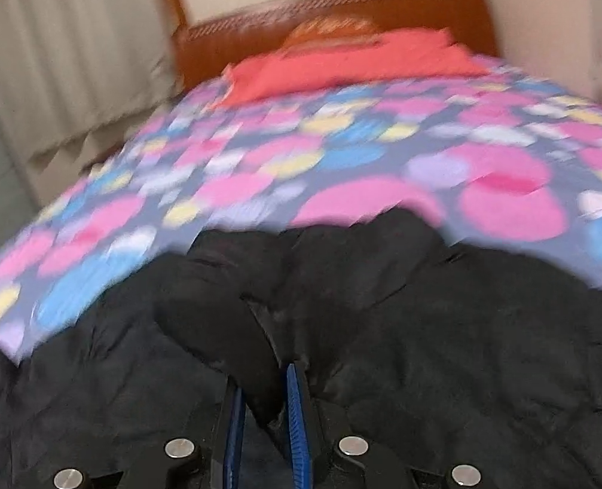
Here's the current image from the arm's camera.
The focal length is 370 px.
pixel [500, 213] depth value ... 336 millimetres
dist pixel [416, 252] to pixel [206, 210] ... 306 millimetres
pixel [436, 346] distance to camera ... 202 millimetres
